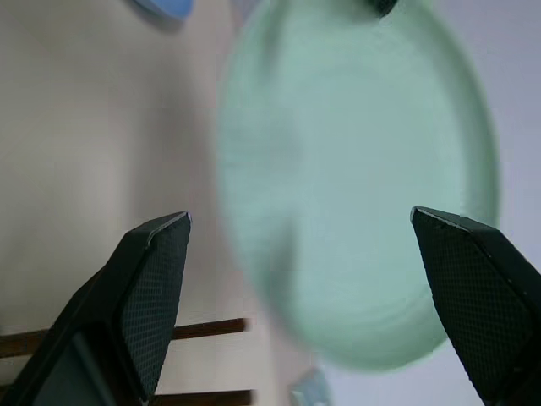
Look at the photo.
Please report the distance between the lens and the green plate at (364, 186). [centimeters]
It's roughly 18.3 cm from the lens.
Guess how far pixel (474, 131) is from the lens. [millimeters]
That's 216 mm.
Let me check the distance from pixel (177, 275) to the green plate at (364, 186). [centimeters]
12.5 cm
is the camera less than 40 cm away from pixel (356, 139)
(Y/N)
Y
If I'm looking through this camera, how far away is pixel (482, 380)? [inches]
Pixel (482, 380) sits about 2.7 in away.
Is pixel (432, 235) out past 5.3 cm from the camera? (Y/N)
Y
